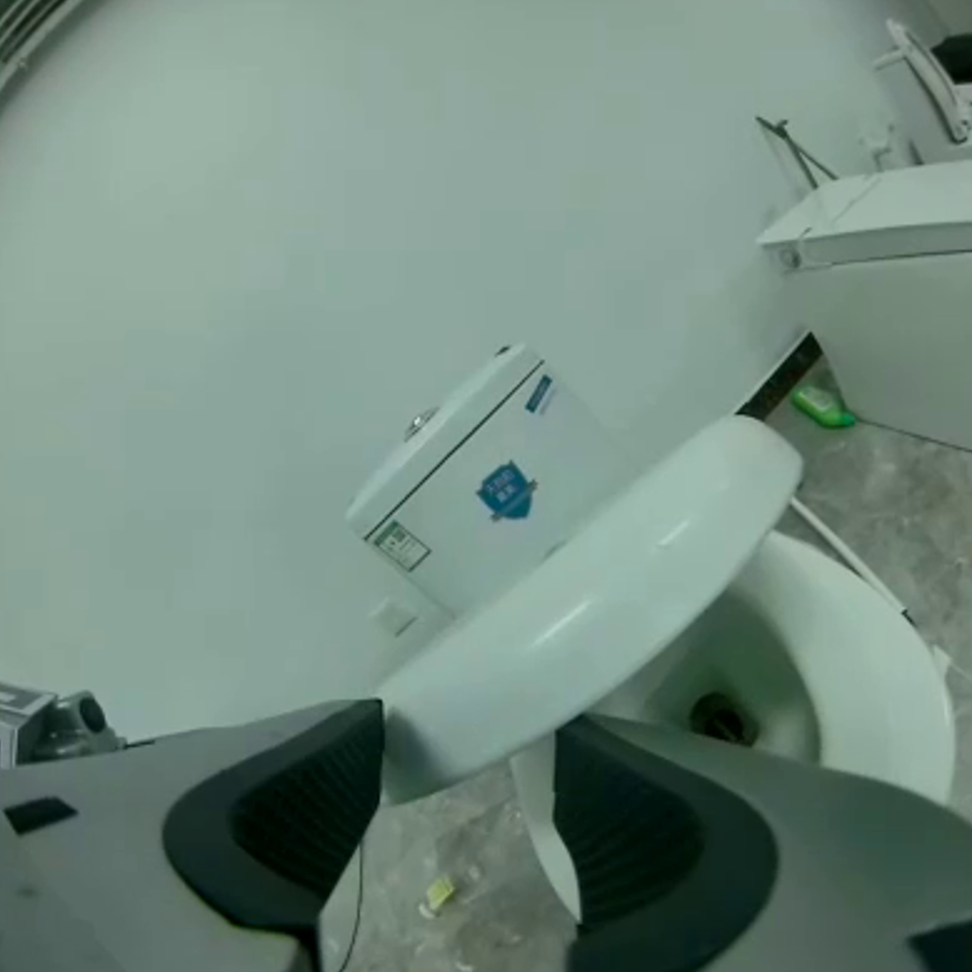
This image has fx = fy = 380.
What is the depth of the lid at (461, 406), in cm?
48.2
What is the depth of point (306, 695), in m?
1.029
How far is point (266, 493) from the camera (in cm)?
81.5
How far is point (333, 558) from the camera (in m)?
0.898
